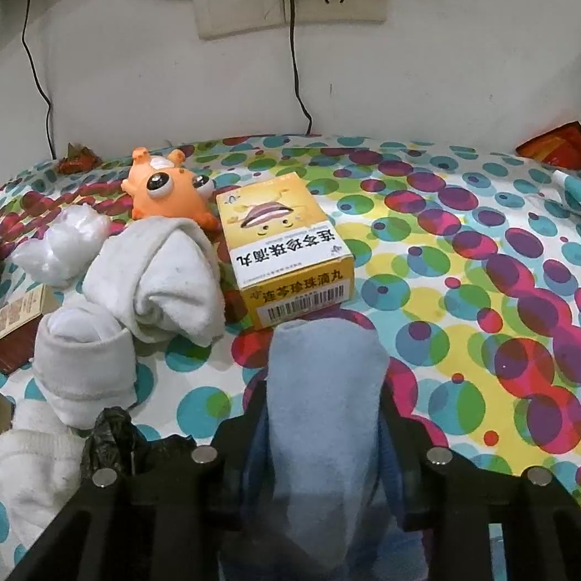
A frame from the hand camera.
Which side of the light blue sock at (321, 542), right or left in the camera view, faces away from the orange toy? right
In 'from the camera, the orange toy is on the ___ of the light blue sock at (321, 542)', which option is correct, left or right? left
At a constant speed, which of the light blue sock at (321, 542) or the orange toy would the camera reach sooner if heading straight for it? the light blue sock
